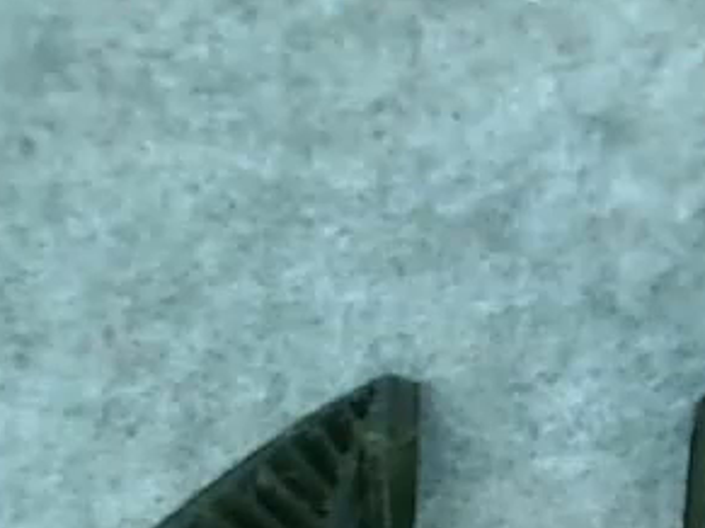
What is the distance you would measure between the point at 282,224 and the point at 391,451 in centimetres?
2.6

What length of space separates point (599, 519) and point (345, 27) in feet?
0.20

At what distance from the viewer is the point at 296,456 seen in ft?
0.35

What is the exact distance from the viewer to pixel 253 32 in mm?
105

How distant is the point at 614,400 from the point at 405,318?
0.02 m

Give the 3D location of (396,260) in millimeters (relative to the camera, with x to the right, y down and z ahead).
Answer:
(4, 0, 113)

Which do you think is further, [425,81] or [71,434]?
[71,434]

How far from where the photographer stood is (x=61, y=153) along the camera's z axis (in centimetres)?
11.3

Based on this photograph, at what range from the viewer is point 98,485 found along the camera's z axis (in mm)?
129

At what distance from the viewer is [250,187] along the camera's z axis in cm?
11.2

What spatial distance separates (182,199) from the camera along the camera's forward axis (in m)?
0.11

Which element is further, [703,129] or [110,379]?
[110,379]

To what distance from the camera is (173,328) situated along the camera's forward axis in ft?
0.39

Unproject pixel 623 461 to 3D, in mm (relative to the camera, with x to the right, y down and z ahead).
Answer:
(30, 22, 120)

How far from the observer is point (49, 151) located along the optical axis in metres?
0.11

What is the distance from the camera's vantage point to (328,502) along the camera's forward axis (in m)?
0.10

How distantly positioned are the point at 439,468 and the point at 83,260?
44mm

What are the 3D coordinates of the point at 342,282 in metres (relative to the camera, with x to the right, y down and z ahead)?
(-0.001, 0.002, 0.115)

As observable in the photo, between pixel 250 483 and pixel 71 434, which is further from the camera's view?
pixel 71 434

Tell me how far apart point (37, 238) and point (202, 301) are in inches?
0.69
